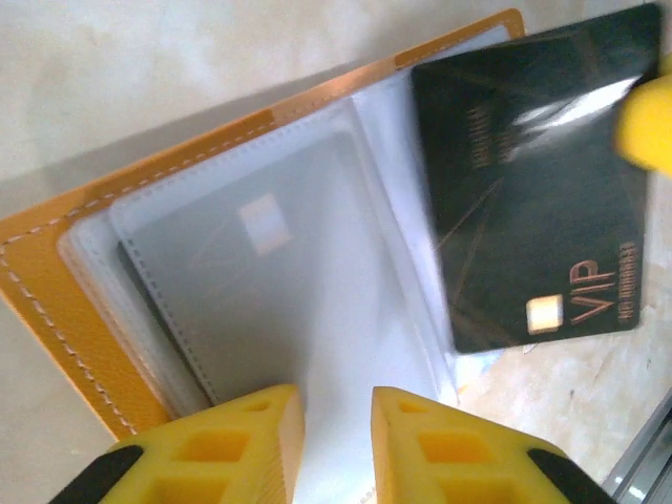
- What distance along the pointing axis separates the jaws from the pale card @ [253, 273]? (in inches)
= 0.3
- Before grasping the pale card @ [253, 273], what lateral and vertical alignment move is needed? (in inches) Count right and up as positive.
= [-0.7, 1.2]
- Is the gap between the fingertips and the black VIP card @ [525, 189] smaller than 6 in? Reply YES or NO.
= YES.
- Figure out whether the card holder @ [47, 316] lies left or right of the hand.
= left
